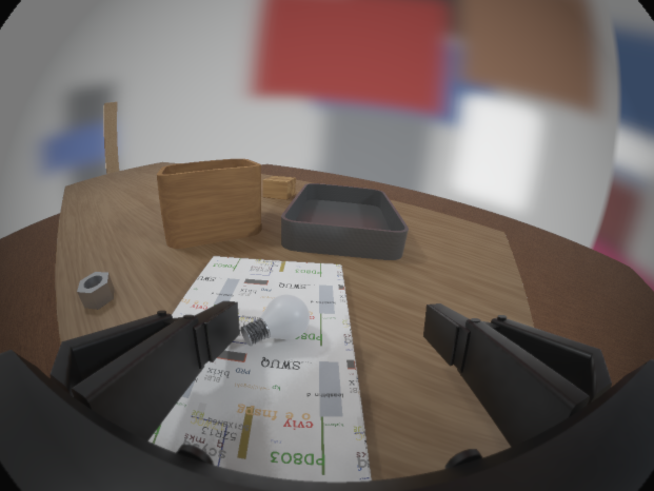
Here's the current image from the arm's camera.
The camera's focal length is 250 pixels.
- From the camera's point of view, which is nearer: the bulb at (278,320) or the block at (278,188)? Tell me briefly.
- The bulb, I think.
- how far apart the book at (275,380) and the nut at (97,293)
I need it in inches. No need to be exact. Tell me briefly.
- Estimated: 6in.
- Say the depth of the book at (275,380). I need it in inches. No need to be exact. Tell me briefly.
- 4in, roughly.
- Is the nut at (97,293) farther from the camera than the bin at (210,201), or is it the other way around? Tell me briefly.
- I'd go with the bin.
